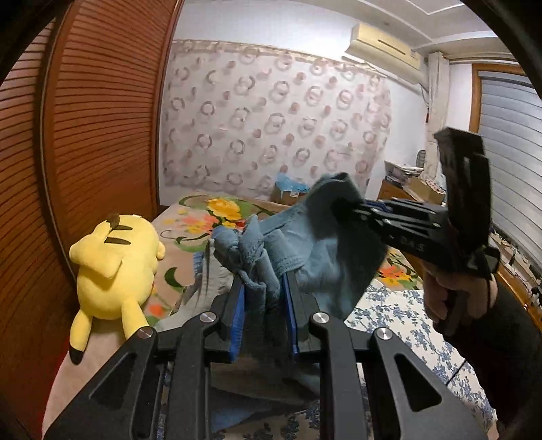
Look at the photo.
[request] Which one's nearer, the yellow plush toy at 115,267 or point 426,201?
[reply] Comparing the yellow plush toy at 115,267 and point 426,201, the smaller distance from the camera belongs to the yellow plush toy at 115,267.
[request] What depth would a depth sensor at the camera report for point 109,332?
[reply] The z-distance from the camera to point 109,332 is 0.38 metres.
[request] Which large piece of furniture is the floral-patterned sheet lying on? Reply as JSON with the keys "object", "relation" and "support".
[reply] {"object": "floral-patterned sheet", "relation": "on", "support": "bed"}
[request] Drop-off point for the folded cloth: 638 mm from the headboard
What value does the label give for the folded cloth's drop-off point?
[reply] The label gives 638 mm from the headboard.
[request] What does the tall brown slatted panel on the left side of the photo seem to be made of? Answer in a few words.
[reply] Wood, by the look of it
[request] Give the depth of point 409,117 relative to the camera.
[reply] From the lens, point 409,117 is about 1.62 metres away.
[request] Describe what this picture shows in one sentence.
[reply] A black gripper holds up a grey-blue piece of fabric over a bed in a bedroom, with a yellow plush toy at the left and an air conditioner high on the wall.
